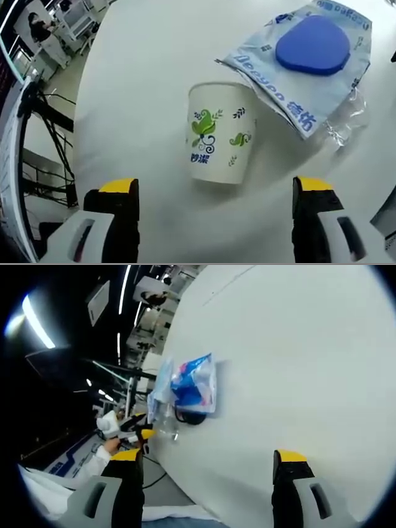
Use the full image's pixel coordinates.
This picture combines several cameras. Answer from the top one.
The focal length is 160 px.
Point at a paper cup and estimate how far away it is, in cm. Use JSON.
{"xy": [220, 131], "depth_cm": 11.9}
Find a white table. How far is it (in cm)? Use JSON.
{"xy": [143, 44], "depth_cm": 29.3}
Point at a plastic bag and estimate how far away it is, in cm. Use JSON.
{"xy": [293, 91], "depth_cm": 12.0}
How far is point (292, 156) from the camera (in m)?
0.154
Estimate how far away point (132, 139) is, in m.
0.194
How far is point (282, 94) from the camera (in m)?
0.119
